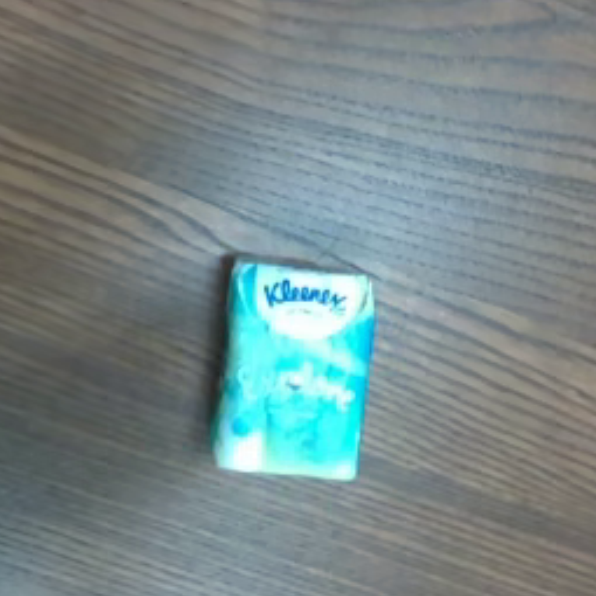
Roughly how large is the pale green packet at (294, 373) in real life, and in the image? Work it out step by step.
Real size ≈ 7.4 cm
Edges: (283, 473), (306, 266)
Size in the image = sqrt((306 - 283)^2 + (473 - 266)^2) = 208 px
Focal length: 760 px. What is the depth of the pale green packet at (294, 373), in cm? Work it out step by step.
Distance from the camera = focal length * real size / size in the image = 760 * 7.4 / 208 = 27.0 cm
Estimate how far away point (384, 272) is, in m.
0.300
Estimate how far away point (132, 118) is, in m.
0.285
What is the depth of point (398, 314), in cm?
30.2
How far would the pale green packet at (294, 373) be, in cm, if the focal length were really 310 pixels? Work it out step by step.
Distance from the camera = focal length * real size / size in the image = 310 * 7.4 / 208 = 11.0 cm
